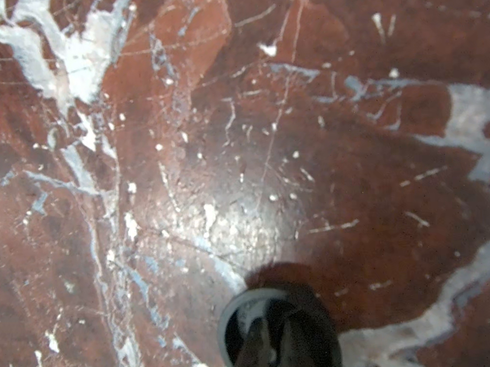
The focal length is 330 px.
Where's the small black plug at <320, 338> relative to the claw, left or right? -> right
